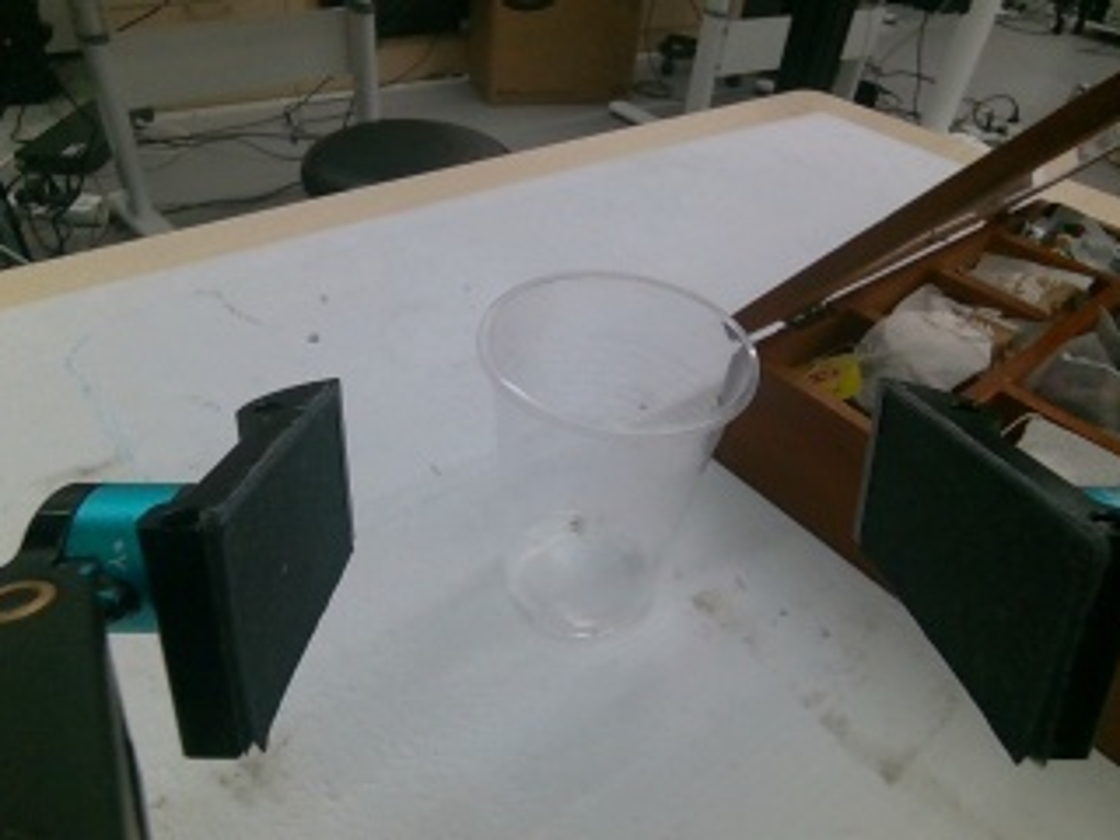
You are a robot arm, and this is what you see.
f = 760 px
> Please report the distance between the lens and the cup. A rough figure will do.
roughly 22 cm
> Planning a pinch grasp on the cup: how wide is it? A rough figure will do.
roughly 5 cm
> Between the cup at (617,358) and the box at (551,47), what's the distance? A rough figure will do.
roughly 259 cm
